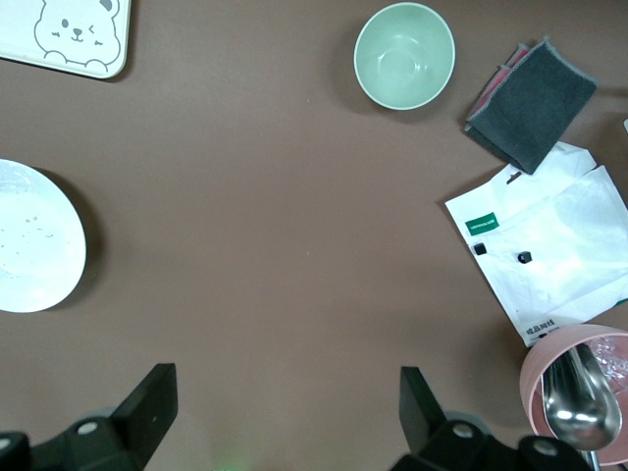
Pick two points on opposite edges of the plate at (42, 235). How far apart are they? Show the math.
Actual size: about 19.7 cm
Edges: (43, 176), (43, 309)
Size in the image = 309 - 176 = 133 px
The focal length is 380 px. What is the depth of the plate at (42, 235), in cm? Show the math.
Depth = focal length * actual size / size in the image = 380 * 19.7 / 133 = 56.3 cm
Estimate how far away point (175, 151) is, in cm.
53.7
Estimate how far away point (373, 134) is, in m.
0.53
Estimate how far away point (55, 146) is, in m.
0.54
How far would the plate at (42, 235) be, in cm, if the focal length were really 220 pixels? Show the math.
Depth = focal length * actual size / size in the image = 220 * 19.7 / 133 = 32.6 cm
